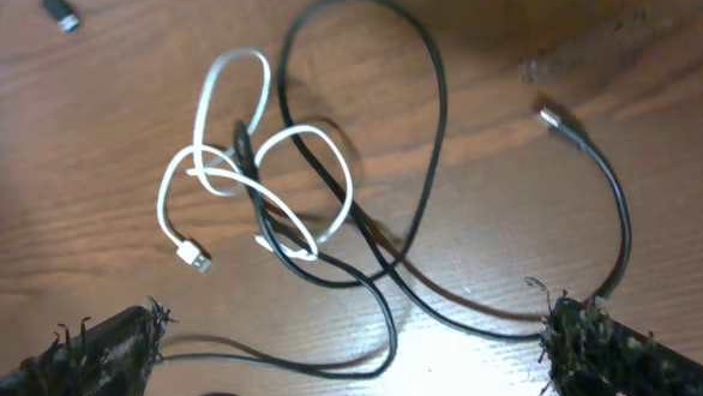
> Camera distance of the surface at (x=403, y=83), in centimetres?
About 25.9 centimetres.
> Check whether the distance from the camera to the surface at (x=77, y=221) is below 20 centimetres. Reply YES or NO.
NO.
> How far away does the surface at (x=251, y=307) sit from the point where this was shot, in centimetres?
About 30.2 centimetres.
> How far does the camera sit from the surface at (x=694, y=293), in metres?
About 0.220 metres.
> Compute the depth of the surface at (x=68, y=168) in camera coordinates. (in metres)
About 0.349 metres.
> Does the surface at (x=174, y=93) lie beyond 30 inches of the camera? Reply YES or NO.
NO.
